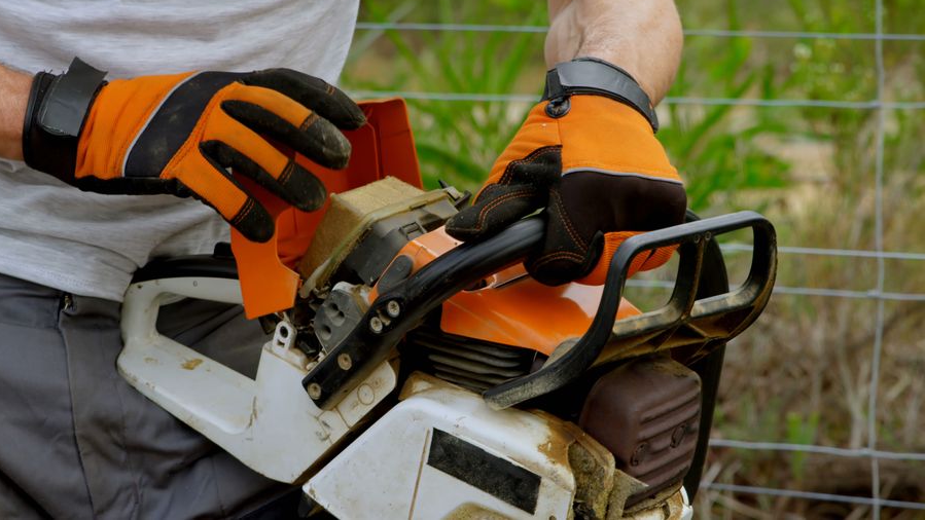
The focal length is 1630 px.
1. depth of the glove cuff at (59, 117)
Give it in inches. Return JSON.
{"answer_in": 40.4}
